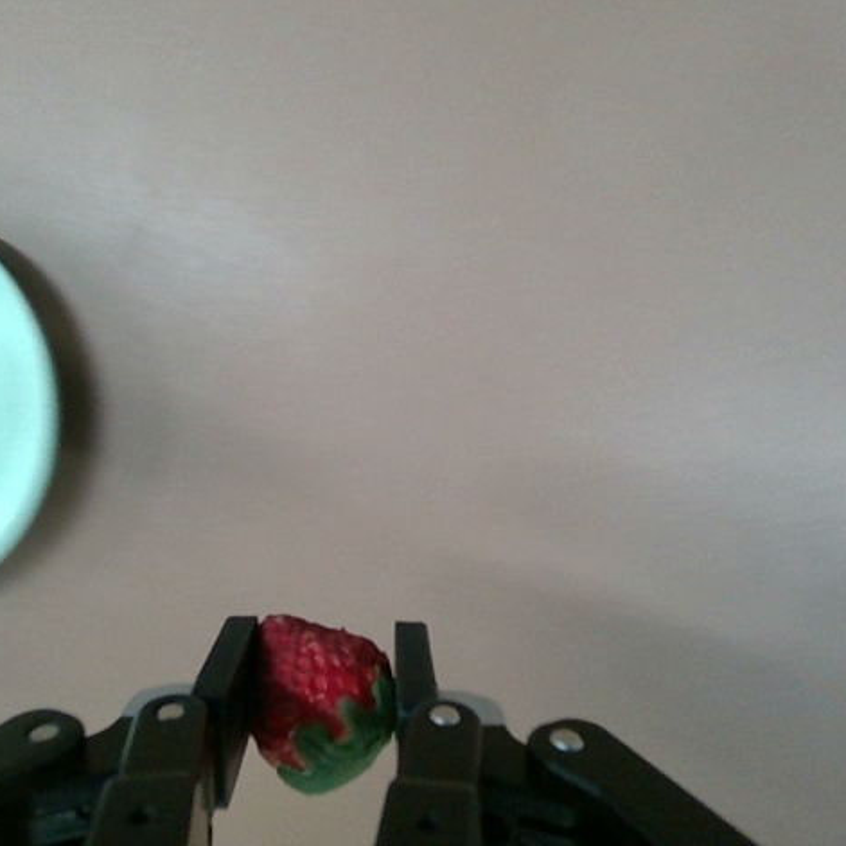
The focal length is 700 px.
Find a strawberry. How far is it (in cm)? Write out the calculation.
Pixel: (318, 705)
Endpoints: (320, 792), (330, 627)
Size in the image = √((330 - 320)² + (792 - 627)²) = 165 px
Actual size ≈ 3.1 cm
Distance = focal length × actual size / size in the image = 700 × 3.1 / 165 = 13.2 cm
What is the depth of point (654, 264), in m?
0.301
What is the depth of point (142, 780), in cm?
9.2
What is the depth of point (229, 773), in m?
0.129
